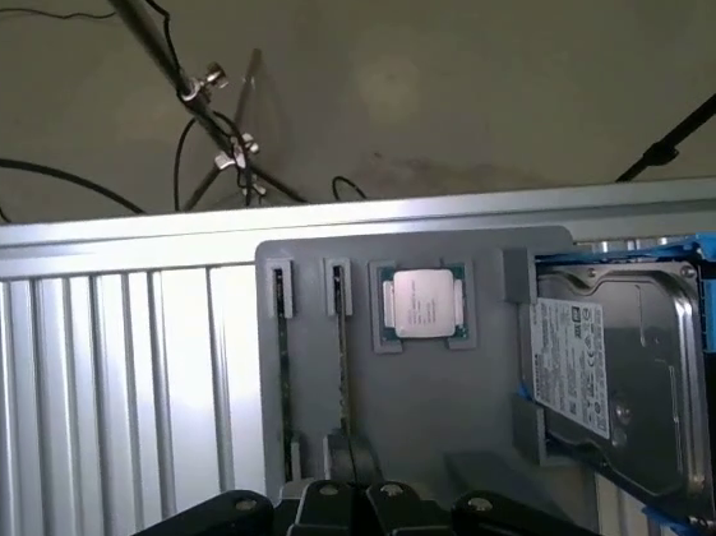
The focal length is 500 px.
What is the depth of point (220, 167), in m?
0.812
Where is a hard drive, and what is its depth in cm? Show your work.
Pixel: (615, 370)
Edge pixels: (617, 484), (620, 262)
Apparent size = sqrt((620 - 617)**2 + (484 - 262)**2) = 222 px
Real size ~ 10.1 cm
Distance = focal length * real size / apparent size = 500 * 10.1 / 222 = 22.7 cm
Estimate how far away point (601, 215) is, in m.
0.335
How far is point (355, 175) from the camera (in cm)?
118.3
